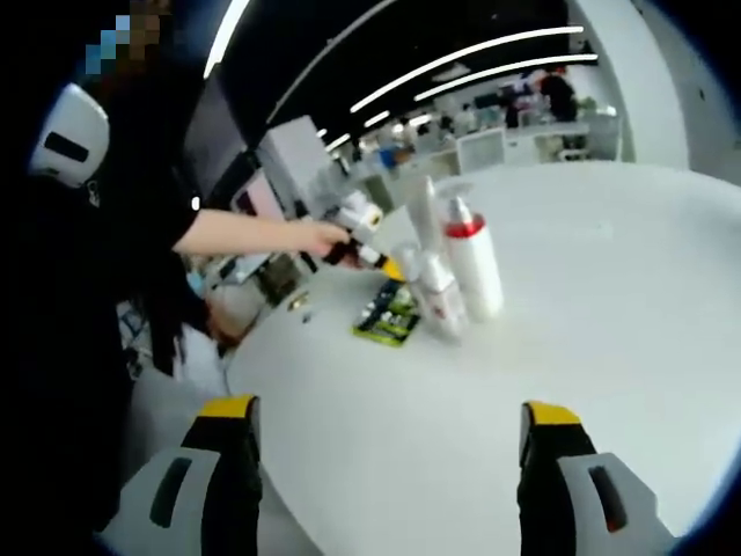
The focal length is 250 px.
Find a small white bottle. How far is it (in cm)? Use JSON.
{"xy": [446, 306], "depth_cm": 25.7}
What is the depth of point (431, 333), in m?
0.324
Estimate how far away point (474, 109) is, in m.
3.645
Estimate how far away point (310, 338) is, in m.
0.445
